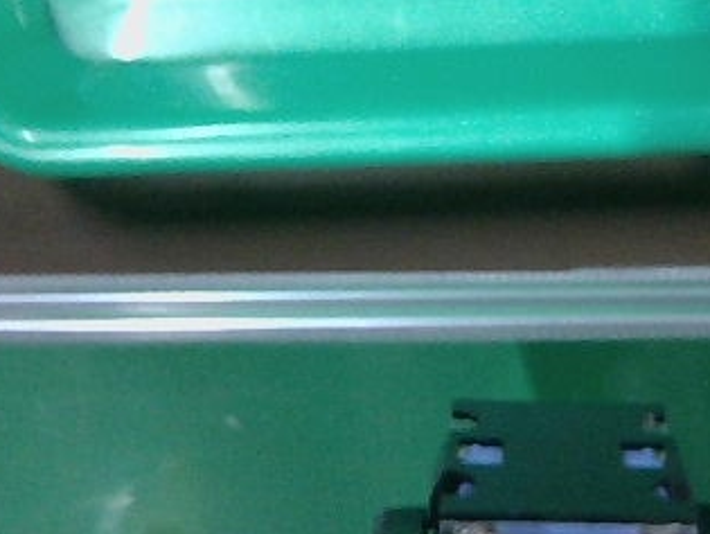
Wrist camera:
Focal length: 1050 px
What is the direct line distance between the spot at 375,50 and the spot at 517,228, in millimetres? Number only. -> 55
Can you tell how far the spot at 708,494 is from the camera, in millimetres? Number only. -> 253
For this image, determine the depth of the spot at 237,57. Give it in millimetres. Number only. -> 253
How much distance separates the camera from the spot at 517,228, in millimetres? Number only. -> 255
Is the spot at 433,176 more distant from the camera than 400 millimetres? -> no
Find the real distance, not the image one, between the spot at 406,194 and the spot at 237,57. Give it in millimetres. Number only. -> 52
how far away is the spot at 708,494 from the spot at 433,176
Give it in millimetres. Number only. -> 103
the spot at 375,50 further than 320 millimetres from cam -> no
